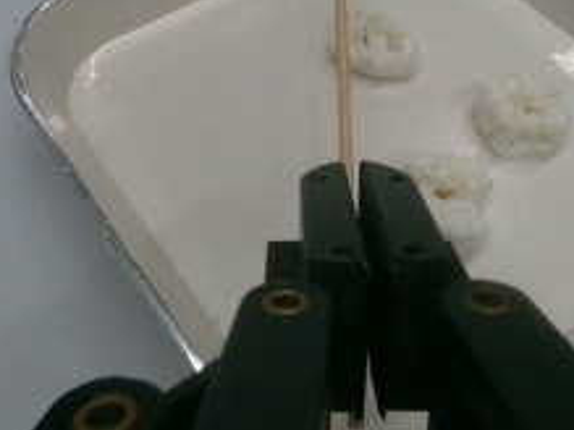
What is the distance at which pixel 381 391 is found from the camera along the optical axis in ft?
0.264

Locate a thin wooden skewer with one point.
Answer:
(342, 22)

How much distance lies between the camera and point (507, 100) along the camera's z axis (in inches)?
5.55

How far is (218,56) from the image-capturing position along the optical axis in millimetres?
157

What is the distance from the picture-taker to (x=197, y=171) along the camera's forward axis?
13.9 centimetres

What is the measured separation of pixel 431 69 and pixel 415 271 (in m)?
0.100

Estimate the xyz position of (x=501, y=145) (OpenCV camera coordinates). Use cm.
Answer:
(5.4, -1.8, 14.2)

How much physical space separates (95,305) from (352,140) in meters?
0.073

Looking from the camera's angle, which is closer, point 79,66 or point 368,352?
point 368,352

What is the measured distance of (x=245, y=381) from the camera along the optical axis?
0.059 metres

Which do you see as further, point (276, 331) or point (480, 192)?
point (480, 192)

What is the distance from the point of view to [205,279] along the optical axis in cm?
12.7

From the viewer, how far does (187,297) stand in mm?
123

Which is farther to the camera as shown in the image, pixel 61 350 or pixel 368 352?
pixel 61 350

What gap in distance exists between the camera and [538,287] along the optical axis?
0.426 feet

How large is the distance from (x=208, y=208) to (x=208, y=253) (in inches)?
0.45

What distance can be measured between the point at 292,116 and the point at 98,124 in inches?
1.96

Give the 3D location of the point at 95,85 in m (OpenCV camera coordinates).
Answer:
(-0.051, -0.035, 0.150)
